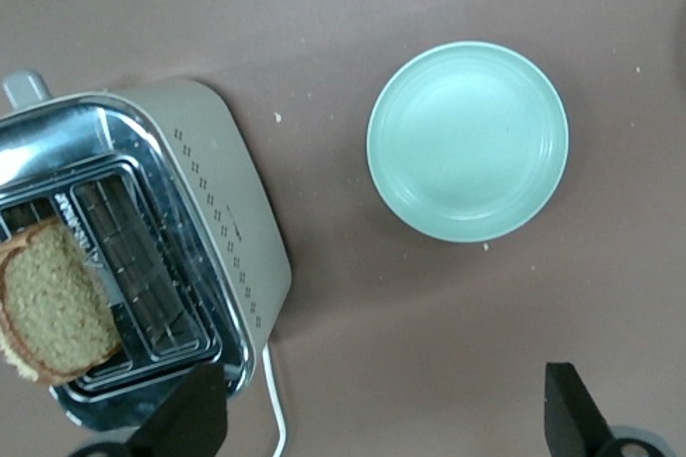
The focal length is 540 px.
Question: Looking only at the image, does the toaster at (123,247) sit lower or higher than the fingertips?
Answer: higher

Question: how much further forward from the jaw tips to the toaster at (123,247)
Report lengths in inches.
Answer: 8.9 inches

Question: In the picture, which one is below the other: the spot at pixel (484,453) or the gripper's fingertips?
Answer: the spot at pixel (484,453)

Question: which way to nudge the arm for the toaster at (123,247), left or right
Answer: left

